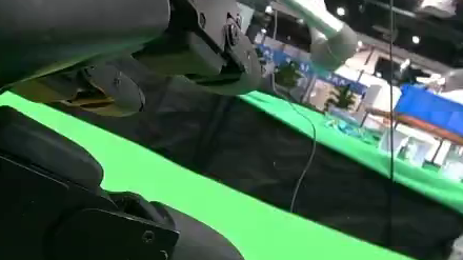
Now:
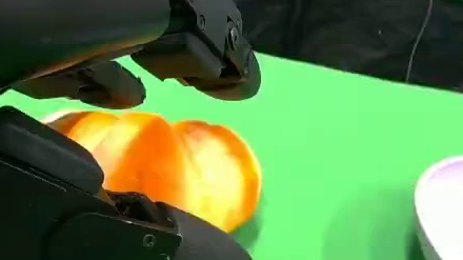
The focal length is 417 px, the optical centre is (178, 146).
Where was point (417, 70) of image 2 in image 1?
[299, 201]
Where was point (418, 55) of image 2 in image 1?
[301, 188]
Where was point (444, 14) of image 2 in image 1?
[323, 159]
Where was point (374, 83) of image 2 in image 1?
[260, 206]
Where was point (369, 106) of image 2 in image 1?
[253, 224]
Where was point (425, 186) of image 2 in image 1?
out of view
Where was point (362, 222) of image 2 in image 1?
out of view
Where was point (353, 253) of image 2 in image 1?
out of view
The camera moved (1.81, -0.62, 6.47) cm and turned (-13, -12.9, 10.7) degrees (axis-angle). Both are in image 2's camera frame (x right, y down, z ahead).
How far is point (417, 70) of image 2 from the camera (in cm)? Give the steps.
Same point in image 1: (299, 201)
Lens distortion: small
With the camera's turn undone = (299, 201) rotated by (13, 12.9, -10.7) degrees = (410, 71)
Shift in x = 410 − 417 = -7 px, too small to triangulate
Depth by eye ≈ 80.2 cm
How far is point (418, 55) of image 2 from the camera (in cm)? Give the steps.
Same point in image 1: (301, 188)
Lens distortion: small
With the camera's turn undone = (301, 188) rotated by (13, 12.9, -10.7) degrees = (411, 57)
Shift in x = 411 − 418 = -7 px, too small to triangulate
Depth by eye ≈ 79.0 cm
